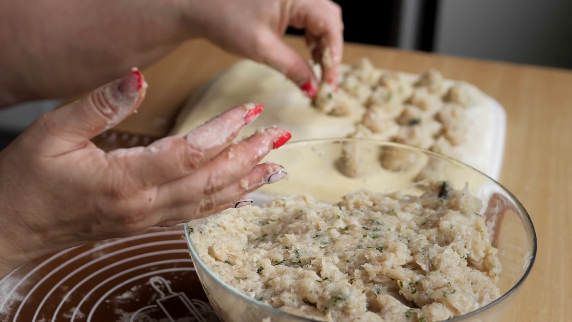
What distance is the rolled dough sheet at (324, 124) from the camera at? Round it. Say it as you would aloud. Eighty-seven centimetres.
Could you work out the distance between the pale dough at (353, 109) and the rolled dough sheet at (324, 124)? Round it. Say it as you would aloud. Five centimetres.
